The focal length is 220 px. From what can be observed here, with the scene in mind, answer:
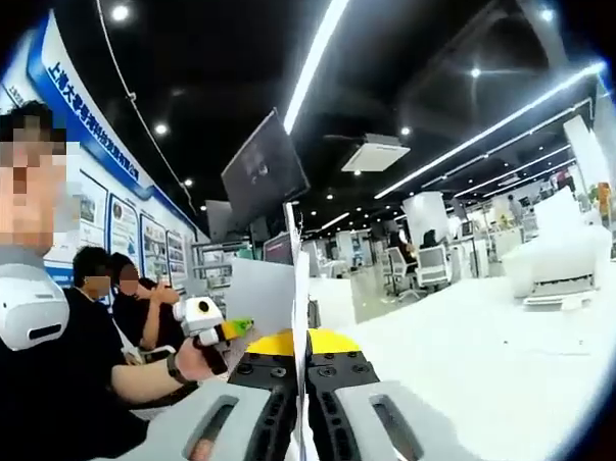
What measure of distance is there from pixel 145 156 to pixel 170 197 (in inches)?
48.05

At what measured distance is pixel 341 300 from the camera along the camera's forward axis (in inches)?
82.63

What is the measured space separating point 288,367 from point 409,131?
134.70 inches

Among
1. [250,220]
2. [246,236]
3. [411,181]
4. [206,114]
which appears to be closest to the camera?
[250,220]

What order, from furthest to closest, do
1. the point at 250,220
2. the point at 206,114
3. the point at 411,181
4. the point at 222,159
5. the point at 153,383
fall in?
the point at 411,181 → the point at 222,159 → the point at 206,114 → the point at 250,220 → the point at 153,383

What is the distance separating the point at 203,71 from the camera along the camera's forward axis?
1.534 metres

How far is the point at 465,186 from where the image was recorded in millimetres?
5229

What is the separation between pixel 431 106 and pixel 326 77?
1644 millimetres

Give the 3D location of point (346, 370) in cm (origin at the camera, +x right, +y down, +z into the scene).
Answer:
(1.6, 5.5, 7.1)

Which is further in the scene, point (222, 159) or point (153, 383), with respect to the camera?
point (222, 159)

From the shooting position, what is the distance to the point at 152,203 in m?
2.578

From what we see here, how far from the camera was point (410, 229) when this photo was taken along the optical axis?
5.507 meters

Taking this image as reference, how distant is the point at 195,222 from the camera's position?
5.144m

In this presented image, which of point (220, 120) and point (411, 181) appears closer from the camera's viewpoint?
point (220, 120)

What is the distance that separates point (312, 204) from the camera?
539.7 centimetres

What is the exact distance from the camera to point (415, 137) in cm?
315.6

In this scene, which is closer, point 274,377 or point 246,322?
point 274,377

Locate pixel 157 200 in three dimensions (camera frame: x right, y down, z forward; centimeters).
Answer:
(-236.9, -48.8, 278.8)

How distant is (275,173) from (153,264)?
2.633 metres

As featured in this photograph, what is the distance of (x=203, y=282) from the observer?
445.4 centimetres

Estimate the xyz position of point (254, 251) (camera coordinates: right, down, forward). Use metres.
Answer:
(-0.411, 0.162, 1.629)

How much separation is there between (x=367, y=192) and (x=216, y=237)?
4471 mm

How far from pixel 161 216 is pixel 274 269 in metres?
3.553
